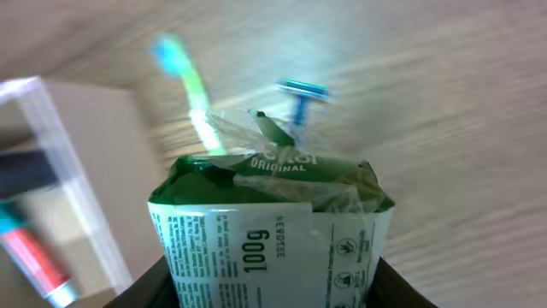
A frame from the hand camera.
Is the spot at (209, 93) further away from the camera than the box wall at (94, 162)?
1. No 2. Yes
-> 2. Yes
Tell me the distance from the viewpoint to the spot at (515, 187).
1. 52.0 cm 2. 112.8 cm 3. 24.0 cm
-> 3. 24.0 cm
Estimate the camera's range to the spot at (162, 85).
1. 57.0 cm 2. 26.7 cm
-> 2. 26.7 cm
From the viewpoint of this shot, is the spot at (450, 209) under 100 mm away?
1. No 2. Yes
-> 1. No
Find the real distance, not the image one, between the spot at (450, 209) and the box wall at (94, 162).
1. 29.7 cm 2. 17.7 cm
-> 1. 29.7 cm
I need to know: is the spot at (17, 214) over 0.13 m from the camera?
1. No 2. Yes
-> 2. Yes
